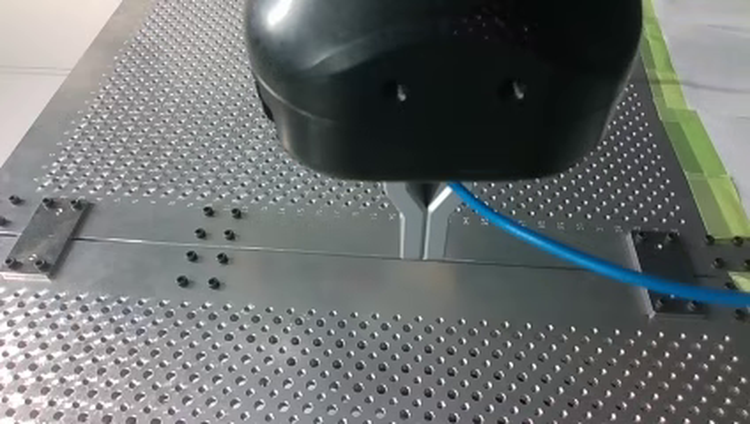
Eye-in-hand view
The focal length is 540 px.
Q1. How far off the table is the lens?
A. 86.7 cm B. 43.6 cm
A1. B

